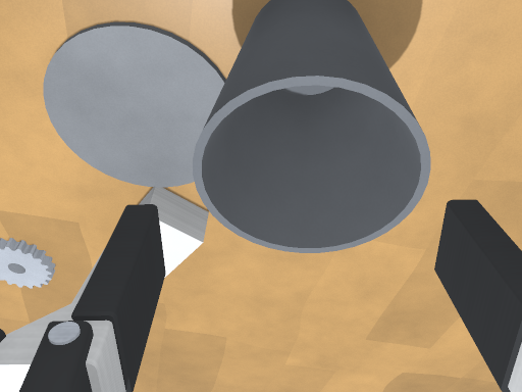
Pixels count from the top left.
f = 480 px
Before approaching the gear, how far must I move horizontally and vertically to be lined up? 7.0 inches left, then 5.5 inches down
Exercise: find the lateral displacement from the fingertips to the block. 2.3 inches left
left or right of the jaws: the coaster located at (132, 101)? Left
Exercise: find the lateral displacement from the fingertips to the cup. 0.5 inches right
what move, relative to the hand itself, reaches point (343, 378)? 2.8 inches right, then 11.9 inches down, then 9.0 inches forward
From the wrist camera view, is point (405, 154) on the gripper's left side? No
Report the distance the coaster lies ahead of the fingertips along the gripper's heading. 5.6 inches
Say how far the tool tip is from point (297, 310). 11.0 inches
